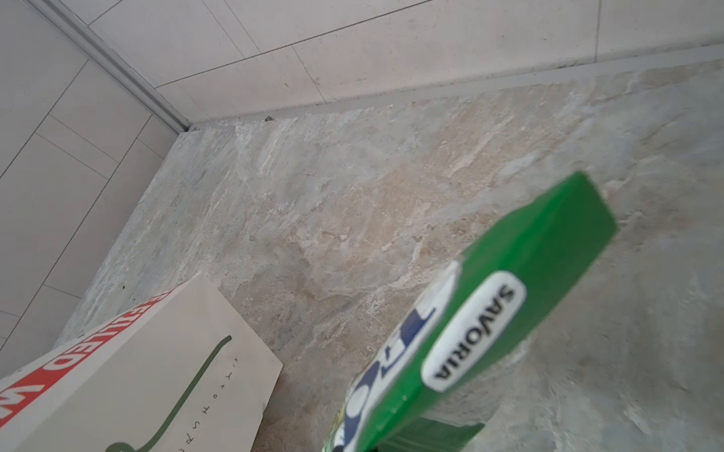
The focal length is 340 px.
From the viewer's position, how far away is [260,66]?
526 mm

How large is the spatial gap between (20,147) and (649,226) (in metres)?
0.831

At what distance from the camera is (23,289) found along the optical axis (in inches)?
22.17

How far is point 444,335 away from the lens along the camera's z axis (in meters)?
0.063

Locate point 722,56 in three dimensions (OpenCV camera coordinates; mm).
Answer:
(258, -111, 268)

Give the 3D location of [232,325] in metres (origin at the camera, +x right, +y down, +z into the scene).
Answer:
(-0.109, 0.080, 0.276)

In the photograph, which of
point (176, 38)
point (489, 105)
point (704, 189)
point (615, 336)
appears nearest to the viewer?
point (615, 336)

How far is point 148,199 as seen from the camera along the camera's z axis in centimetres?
63.5

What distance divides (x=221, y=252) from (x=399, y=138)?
0.265m

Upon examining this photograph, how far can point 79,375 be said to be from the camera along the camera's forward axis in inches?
6.56

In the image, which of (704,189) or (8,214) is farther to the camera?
(8,214)

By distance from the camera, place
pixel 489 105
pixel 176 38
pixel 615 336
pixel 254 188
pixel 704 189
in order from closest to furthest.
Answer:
pixel 615 336 < pixel 704 189 < pixel 489 105 < pixel 254 188 < pixel 176 38

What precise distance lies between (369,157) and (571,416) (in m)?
0.293

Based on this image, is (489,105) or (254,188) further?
(254,188)

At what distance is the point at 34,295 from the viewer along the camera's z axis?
22.57 inches

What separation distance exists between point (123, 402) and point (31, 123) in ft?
2.069

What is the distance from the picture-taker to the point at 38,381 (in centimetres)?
16.7

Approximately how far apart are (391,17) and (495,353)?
39.7 centimetres

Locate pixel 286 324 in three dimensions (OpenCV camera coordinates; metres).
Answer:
(-0.076, 0.095, 0.332)

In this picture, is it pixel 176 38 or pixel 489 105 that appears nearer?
pixel 489 105

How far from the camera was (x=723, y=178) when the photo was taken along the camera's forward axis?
0.226 meters

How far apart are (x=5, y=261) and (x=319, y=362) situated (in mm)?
612

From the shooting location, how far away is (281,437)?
10.75 inches
